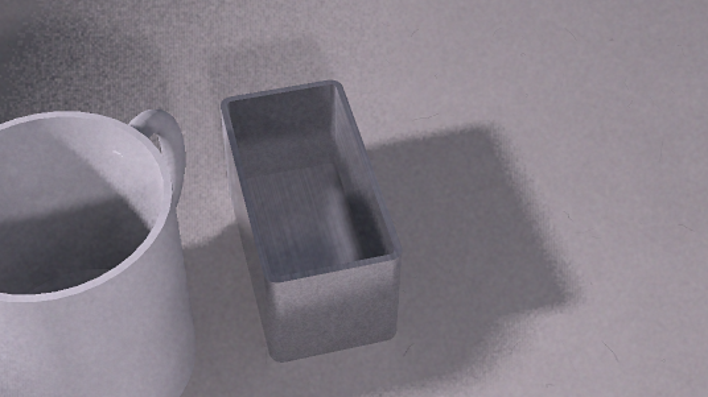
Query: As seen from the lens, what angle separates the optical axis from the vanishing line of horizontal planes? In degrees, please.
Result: 49°
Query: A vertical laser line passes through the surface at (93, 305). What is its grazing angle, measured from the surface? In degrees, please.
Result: 0°
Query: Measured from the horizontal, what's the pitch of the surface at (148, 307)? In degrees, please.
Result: 90°
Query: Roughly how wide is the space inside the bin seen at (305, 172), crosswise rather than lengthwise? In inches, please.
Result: 1.9 inches
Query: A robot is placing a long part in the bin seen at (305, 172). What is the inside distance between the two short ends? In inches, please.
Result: 3.9 inches
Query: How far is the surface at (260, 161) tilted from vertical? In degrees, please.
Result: 0°
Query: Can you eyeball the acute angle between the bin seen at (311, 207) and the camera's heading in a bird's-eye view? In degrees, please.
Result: 15°
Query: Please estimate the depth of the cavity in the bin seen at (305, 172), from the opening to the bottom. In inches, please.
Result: 2.1 inches
